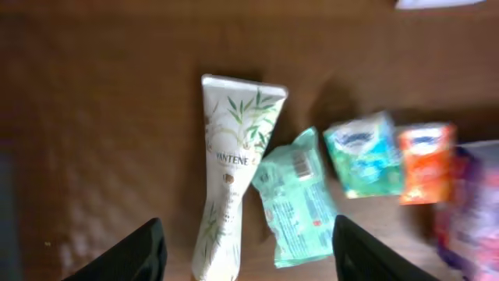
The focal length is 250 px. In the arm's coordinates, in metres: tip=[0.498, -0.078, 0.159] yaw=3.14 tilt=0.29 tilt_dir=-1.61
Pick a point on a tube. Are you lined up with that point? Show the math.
Tube: pixel (235, 179)
Where the gripper would land: (247, 156)
Offset right in the picture ≈ -0.010 m
Offset up in the picture ≈ -0.019 m
Picture right, in the arm's axes = (cos(yaw), sin(yaw)) = (cos(3.14), sin(3.14)) = (-1.000, 0.002)
Picture up, in the arm's axes = (-sin(yaw), cos(yaw)) = (-0.002, -1.000)
Move = offset right × picture right + offset up × picture up = -0.010 × (-1.000, 0.002) + (-0.019) × (-0.002, -1.000) = (0.010, 0.019) m
Goal = tip + move = (0.498, -0.078) + (0.010, 0.019) = (0.508, -0.059) m
Distance to move = √(0.010² + 0.019²) = 0.021 m
Lined up (within 0.02 m)? 0.021 ≥ 0.02, so no
